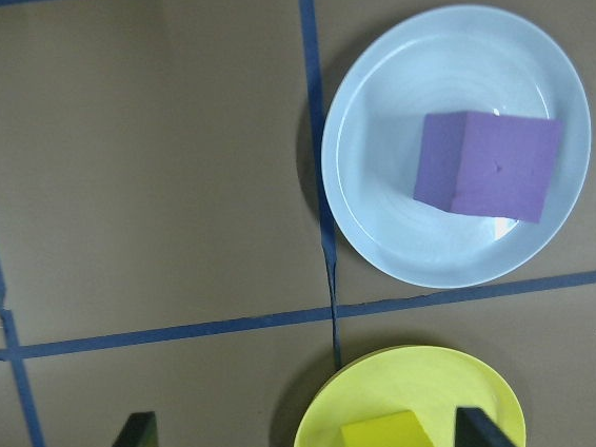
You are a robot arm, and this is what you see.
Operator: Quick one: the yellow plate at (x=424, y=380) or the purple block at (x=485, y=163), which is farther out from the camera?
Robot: yellow plate
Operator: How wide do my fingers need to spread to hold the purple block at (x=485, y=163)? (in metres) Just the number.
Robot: 0.081
